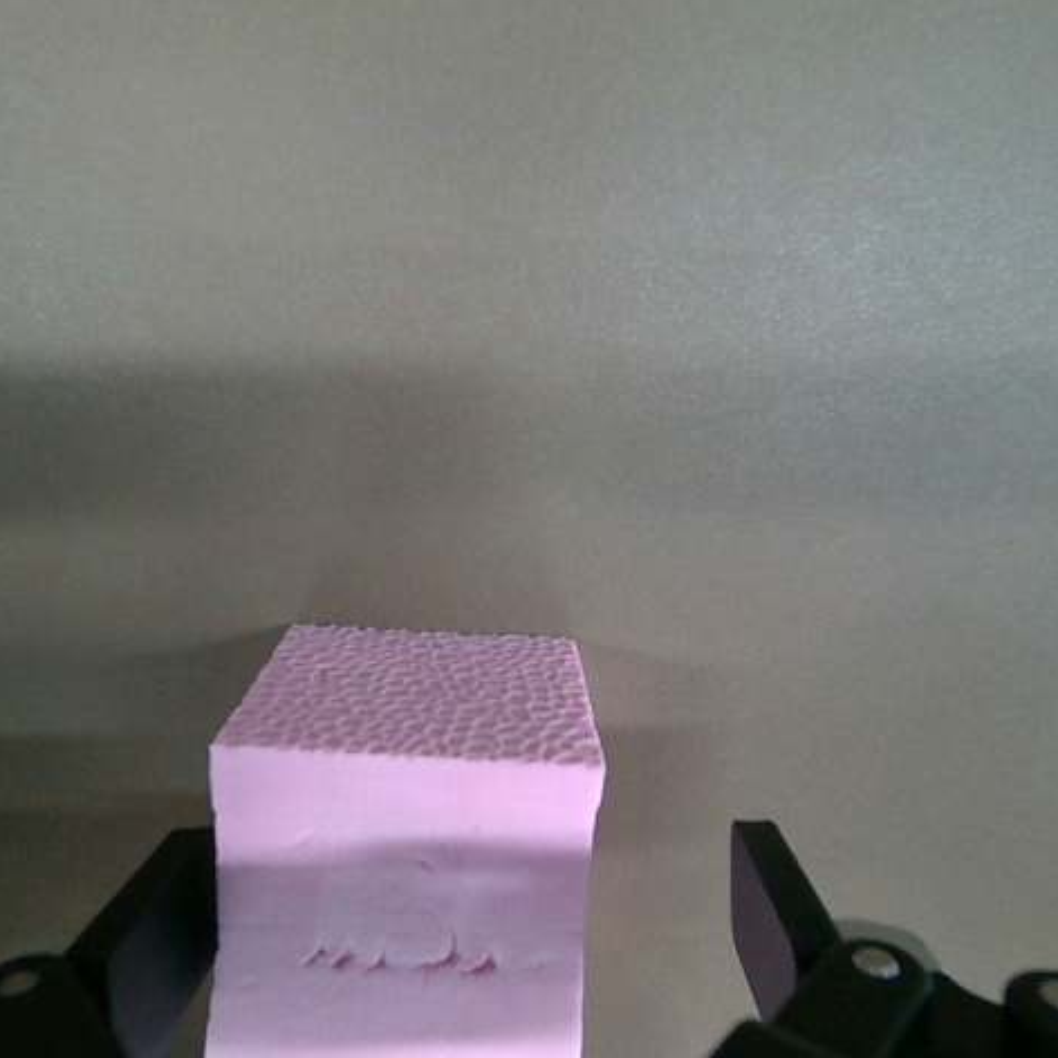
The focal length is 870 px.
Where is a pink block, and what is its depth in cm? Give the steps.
Location: (406, 778)
Edge pixels: (219, 840), (591, 846)
Size in the image = √((591 - 219)² + (846 - 840)²) = 372 px
Actual size ≈ 5.5 cm
Depth = focal length × actual size / size in the image = 870 × 5.5 / 372 = 12.9 cm
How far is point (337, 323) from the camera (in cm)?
17.3
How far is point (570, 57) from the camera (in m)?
0.166
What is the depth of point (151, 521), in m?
0.179
